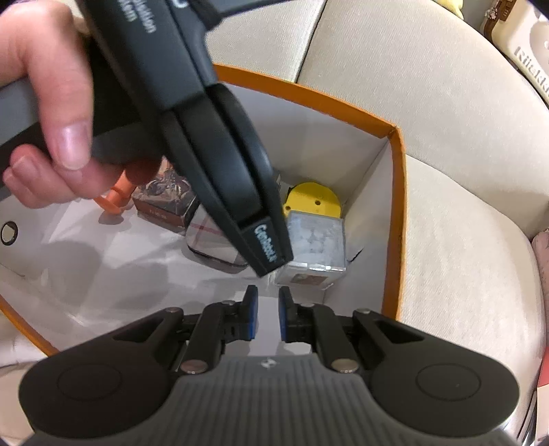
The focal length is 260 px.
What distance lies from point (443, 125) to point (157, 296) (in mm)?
401

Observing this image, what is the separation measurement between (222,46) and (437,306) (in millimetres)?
442

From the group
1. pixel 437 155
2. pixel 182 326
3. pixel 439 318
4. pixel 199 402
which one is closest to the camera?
pixel 199 402

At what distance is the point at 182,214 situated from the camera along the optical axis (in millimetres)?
185

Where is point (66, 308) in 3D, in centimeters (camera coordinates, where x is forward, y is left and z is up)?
(14.3, 16.4, -5.9)

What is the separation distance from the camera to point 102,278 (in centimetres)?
16.3

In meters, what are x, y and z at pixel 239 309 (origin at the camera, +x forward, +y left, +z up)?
(0.099, 0.015, -0.031)

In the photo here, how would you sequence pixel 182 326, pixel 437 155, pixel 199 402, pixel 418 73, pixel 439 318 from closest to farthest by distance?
pixel 199 402, pixel 182 326, pixel 439 318, pixel 418 73, pixel 437 155

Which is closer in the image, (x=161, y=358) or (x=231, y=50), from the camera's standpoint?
(x=161, y=358)

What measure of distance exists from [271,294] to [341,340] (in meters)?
0.128

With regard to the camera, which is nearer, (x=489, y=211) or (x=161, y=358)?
(x=161, y=358)

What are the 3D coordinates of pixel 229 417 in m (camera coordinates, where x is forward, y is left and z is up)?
(0.040, 0.009, -0.036)

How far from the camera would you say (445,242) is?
254 millimetres

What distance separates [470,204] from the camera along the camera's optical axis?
12.15 inches

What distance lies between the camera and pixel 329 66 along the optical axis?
0.964 ft

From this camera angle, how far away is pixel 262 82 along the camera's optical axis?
0.444 ft

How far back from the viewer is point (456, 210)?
29.0 cm

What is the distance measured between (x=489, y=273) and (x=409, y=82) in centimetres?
28.0

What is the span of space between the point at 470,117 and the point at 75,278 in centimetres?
49.8

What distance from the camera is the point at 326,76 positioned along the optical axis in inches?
11.97

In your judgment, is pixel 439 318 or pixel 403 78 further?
pixel 403 78

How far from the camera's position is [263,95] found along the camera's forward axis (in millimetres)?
144

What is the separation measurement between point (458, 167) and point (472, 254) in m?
0.143
